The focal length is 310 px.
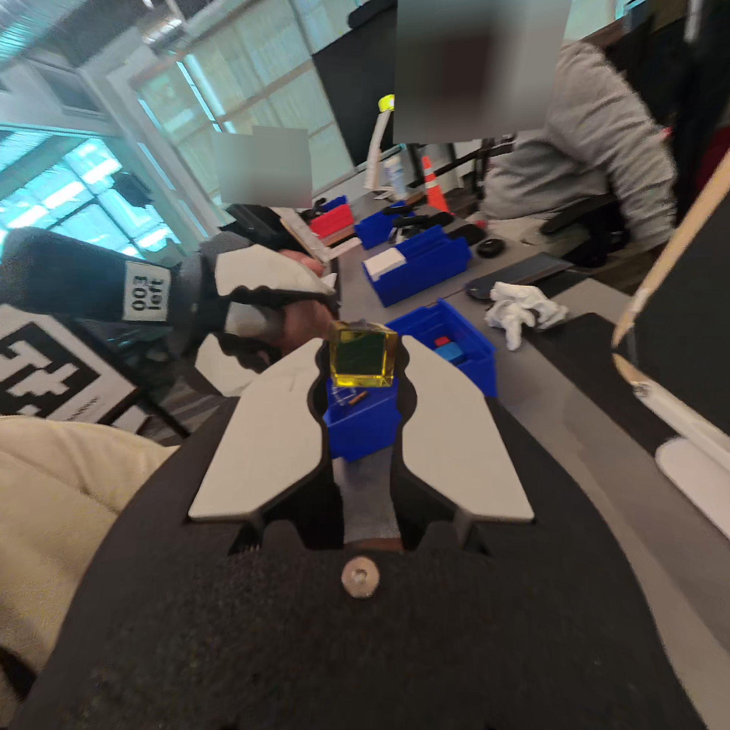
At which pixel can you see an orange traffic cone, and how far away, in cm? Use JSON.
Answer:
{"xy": [432, 185], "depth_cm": 312.1}

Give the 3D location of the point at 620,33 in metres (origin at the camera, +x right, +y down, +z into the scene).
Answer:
(0.865, -1.123, 1.037)

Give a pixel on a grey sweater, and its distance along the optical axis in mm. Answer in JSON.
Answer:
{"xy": [584, 158], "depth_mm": 892}

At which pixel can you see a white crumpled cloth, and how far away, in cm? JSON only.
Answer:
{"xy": [521, 312], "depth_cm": 55.1}

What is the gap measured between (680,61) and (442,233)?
805 mm

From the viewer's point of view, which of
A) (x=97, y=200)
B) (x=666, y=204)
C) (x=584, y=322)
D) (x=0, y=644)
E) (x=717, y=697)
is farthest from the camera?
(x=97, y=200)

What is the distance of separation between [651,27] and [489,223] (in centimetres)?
60.6

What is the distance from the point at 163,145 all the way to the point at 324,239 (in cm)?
402.5

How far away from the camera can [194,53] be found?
382.4 cm

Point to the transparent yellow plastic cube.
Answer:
(361, 357)

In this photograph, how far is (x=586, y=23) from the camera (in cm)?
377.4

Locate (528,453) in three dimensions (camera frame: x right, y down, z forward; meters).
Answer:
(0.040, 0.022, 0.076)

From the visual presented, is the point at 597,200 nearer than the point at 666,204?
No

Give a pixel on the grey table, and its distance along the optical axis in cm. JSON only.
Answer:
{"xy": [553, 403], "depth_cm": 43.6}

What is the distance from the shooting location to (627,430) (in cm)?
36.6

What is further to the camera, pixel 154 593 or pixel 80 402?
pixel 80 402

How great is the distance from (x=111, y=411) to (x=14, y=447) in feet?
1.323

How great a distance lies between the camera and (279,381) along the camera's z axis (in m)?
0.099

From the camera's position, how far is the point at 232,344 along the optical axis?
186 millimetres

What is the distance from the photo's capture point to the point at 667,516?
293mm

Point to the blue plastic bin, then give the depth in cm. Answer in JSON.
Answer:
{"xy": [361, 428], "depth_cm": 45.8}

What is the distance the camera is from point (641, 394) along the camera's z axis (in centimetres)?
25.7

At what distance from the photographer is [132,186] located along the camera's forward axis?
10.028 feet
